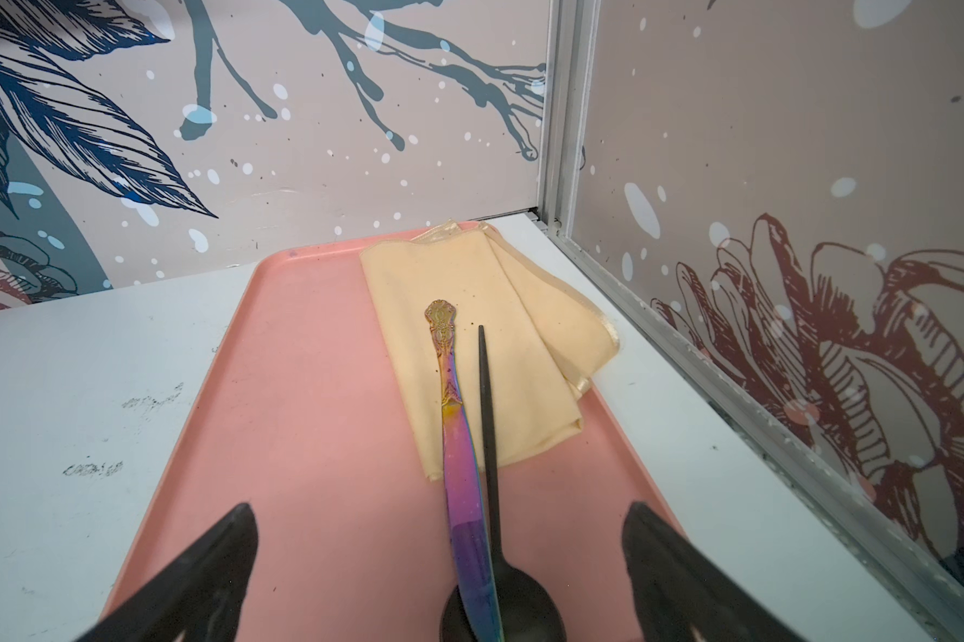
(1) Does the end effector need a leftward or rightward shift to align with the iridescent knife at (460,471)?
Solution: Right
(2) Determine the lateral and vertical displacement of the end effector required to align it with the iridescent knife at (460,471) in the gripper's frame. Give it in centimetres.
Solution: 1.1 cm right, 8.0 cm down
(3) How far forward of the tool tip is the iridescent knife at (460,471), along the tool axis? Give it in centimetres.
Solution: Approximately 8.5 cm
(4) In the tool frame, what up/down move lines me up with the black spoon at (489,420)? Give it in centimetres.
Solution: 7.1 cm down
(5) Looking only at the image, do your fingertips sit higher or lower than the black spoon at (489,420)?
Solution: Lower
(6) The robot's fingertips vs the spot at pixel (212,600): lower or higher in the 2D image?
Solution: Higher
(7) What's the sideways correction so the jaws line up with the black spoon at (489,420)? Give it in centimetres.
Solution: 3.0 cm right
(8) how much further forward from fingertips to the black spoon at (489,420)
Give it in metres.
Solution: Approximately 0.115 m
